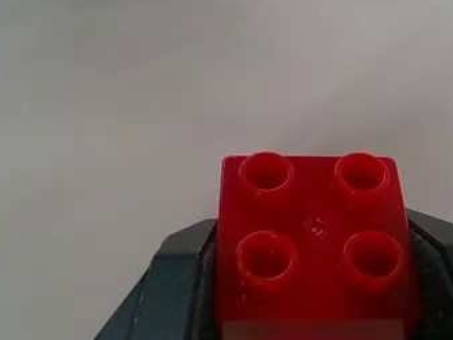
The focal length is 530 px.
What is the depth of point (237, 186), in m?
0.088
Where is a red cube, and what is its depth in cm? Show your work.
Location: (314, 278)
Edges: (216, 273), (411, 273)
Size in the image = 411 - 216 = 195 px
Real size ~ 2.9 cm
Distance from the camera = focal length * real size / size in the image = 530 * 2.9 / 195 = 7.9 cm
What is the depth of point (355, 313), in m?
0.075
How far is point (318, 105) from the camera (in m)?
0.157
